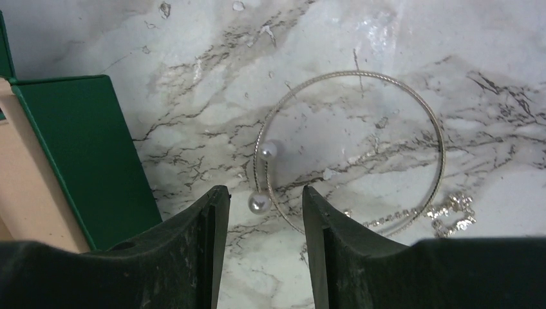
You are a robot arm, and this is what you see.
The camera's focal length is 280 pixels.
Input: Find the distance between the pearl at 260,203 and the camera. Tell me briefly.
Output: Around 0.186 metres.
Input: For alignment with the pearl at 260,203, what lateral step should the arm take? Tell me briefly.
Output: Roughly 0.004 metres to the left for the pearl at 260,203.
